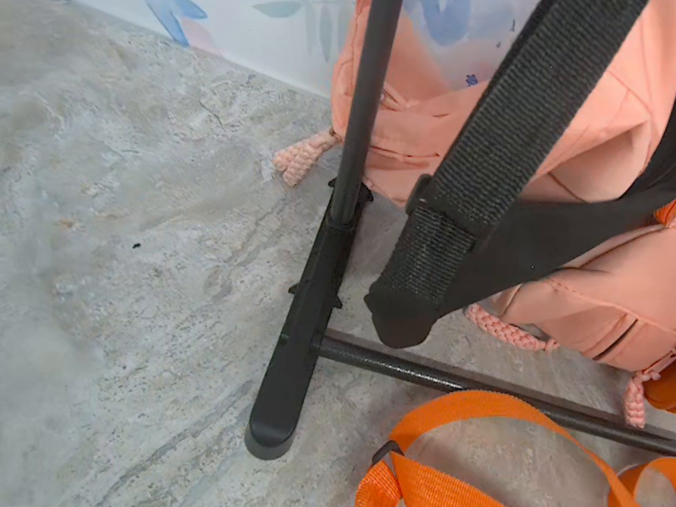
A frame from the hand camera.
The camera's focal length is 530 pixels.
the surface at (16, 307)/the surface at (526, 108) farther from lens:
the surface at (16, 307)
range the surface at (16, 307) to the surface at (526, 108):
12.5in
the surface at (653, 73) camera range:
7.9in
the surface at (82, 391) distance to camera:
13.1in
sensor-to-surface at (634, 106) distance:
8.0in
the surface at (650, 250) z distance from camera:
10.7in
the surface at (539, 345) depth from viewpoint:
15.1in
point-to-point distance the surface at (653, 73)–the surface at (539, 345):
9.0in
